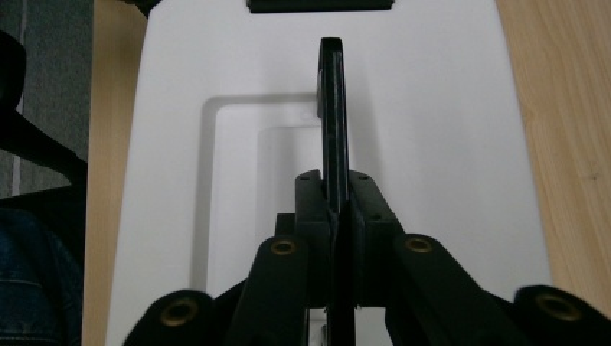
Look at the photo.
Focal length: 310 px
Question: If I drew a straight line from pixel [558, 97] to the spot located at [332, 108], how long would it be (millimetres)?
Answer: Around 311 millimetres.

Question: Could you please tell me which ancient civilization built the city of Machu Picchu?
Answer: The Inca civilization

Question: i need the depth for the spot located at [332, 108]
Use millimetres.
Answer: About 97 millimetres.

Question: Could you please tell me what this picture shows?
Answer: The picture looks down past a black gripper clasping a thin, dark object above a white, molded surface, with light wood on either side.

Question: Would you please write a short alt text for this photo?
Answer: A black gripper holds a slim, dark object upright over a white surface with a recessed panel.

Question: how far away is pixel [581, 100] from pixel [143, 98]
Use millimetres.
Answer: It comes to 377 millimetres.

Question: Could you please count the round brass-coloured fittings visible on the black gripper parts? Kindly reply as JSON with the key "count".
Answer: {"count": 4}

